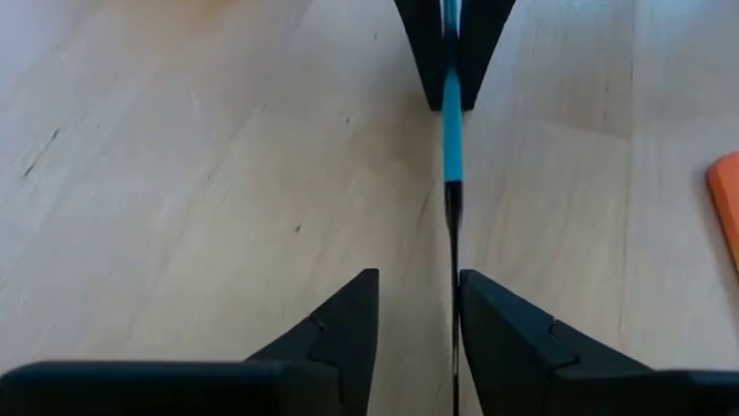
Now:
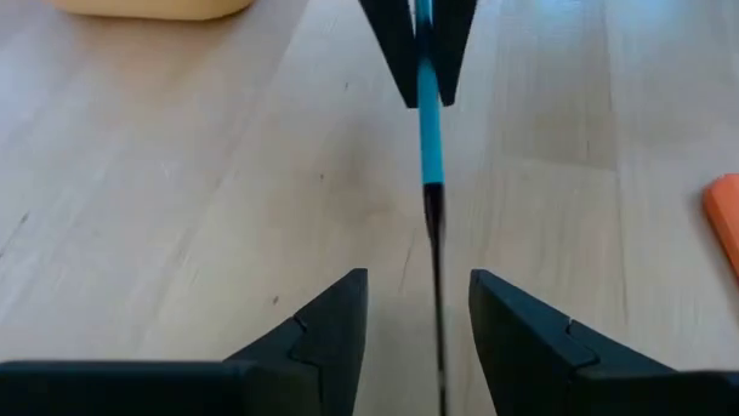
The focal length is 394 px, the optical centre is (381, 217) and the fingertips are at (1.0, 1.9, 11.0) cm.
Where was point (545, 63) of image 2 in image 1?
[572, 32]
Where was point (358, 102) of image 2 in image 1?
[386, 53]
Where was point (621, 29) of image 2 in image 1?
[650, 5]
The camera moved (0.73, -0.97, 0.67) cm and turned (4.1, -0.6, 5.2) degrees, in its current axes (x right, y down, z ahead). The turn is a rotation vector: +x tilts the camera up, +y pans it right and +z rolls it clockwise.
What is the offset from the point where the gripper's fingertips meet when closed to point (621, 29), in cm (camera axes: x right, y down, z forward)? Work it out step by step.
Same point in image 1: (650, 5)
Lens distortion: small, but there's too little parallax to triangulate reliably
Depth by eye: about 17.5 cm
Right of the camera: about 10.8 cm
Down from the camera: about -8.5 cm
Offset = (right, down, depth) - fingertips = (10.8, -8.5, 17.5) - (1.0, 1.9, 11.0) = (9.8, -10.4, 6.5) cm
Would the fingertips close on that exact spot? no
